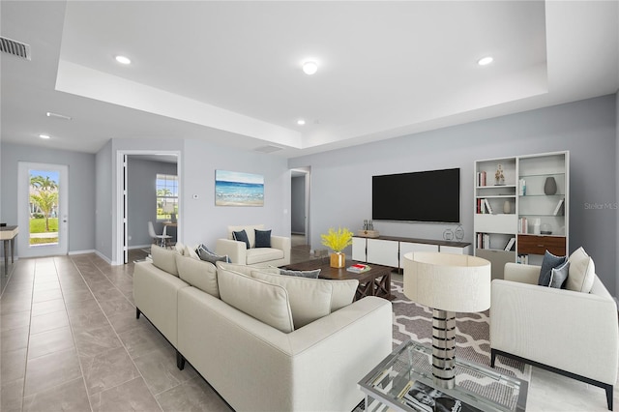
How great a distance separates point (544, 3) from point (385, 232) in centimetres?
399

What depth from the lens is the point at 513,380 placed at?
1.34 metres

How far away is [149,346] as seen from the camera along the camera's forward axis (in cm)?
239

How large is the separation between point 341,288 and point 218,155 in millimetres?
5073

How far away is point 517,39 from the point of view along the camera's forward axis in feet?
9.09

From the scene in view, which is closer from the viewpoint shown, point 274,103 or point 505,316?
point 505,316

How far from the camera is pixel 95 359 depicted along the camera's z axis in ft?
7.18

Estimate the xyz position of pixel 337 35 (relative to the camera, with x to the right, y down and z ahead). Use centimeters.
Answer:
(26, -164, 269)

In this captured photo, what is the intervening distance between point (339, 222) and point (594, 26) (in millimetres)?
4811

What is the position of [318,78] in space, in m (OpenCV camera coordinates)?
(0.12, -1.62, 3.57)

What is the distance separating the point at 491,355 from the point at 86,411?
2685mm

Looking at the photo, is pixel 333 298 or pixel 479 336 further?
pixel 479 336

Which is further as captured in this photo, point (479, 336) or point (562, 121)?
point (562, 121)

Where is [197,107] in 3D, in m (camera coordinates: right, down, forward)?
(-1.78, -1.56, 4.46)

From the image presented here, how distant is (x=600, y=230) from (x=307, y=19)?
4.26 meters

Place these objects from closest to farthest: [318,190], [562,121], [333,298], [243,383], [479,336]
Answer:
[243,383], [333,298], [479,336], [562,121], [318,190]

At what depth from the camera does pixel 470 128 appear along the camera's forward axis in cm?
451

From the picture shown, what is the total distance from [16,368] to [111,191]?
4287 mm

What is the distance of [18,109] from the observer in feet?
12.9

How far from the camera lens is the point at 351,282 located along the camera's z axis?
1730mm

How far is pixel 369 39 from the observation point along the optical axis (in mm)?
2752

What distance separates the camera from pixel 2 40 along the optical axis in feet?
7.45

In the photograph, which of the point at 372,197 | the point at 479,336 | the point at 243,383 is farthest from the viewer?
the point at 372,197
